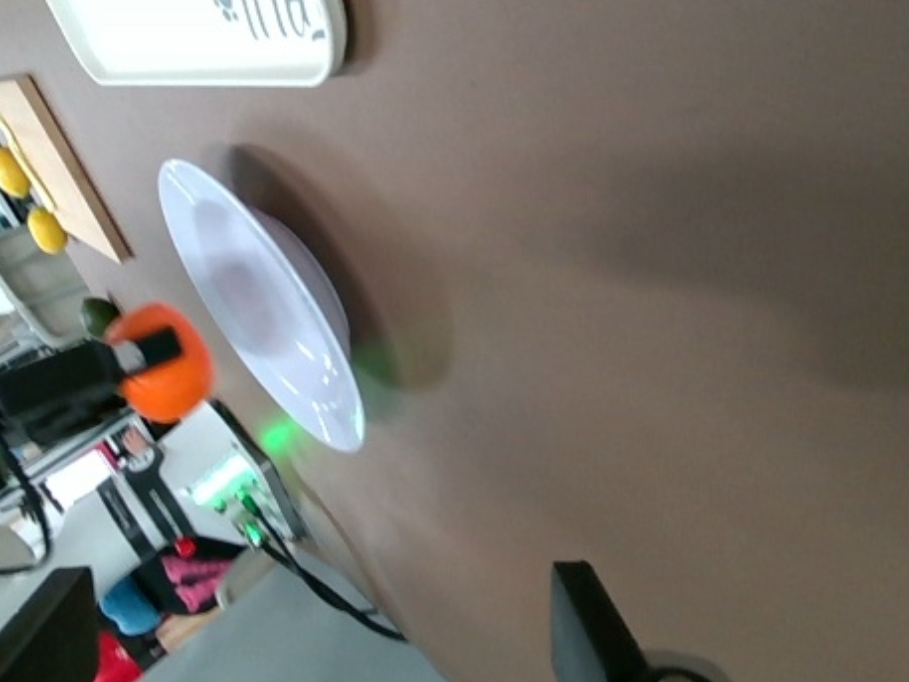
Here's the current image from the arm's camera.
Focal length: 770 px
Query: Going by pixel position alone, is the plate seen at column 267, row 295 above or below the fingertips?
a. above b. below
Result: a
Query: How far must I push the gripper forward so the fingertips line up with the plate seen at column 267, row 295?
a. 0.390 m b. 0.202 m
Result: a
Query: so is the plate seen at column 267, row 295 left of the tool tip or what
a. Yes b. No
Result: a
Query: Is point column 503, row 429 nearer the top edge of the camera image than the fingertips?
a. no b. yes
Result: b
